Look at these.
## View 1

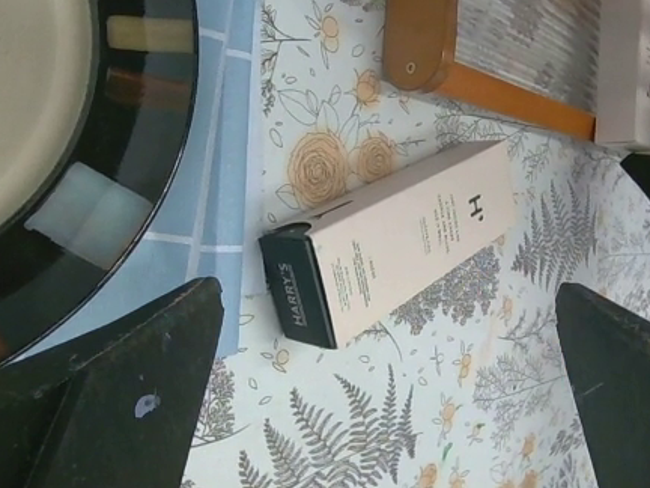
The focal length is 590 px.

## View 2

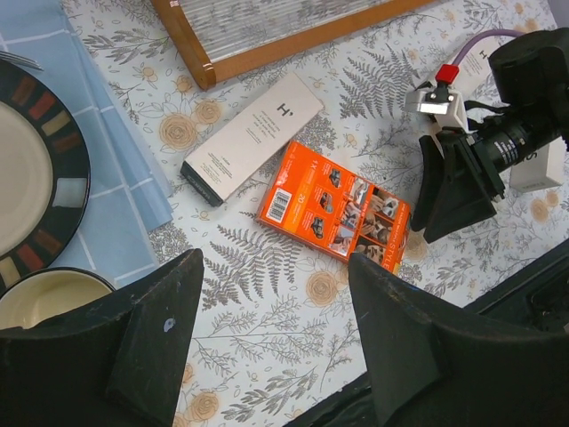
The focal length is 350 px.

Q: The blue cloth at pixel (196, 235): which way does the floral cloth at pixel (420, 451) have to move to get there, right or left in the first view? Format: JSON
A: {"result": "left"}
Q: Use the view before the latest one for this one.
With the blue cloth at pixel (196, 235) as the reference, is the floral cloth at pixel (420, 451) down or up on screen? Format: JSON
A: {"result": "down"}
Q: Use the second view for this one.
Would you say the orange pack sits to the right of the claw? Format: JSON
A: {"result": true}
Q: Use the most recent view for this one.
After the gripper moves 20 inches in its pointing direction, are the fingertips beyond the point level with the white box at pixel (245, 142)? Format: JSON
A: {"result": true}
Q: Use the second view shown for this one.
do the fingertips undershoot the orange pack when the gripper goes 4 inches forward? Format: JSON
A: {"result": true}
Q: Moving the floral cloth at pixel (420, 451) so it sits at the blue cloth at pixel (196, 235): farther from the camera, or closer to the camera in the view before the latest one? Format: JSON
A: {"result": "closer"}
